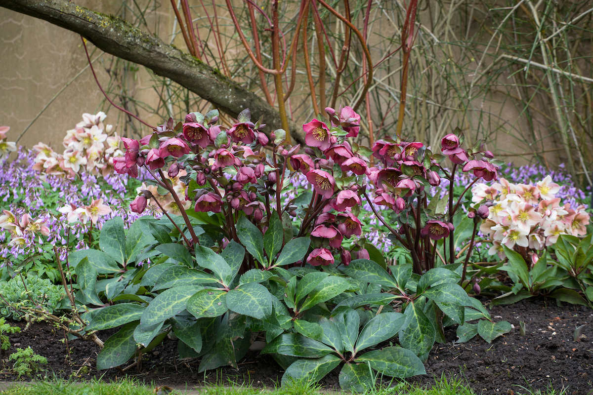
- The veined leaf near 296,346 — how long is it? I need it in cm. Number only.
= 11.7
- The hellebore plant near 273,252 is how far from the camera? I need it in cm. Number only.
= 104.7
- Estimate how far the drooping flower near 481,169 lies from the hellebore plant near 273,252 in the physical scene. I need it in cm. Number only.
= 41.7
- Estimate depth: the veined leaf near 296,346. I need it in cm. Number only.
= 97.1
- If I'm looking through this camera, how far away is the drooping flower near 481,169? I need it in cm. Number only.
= 103.8
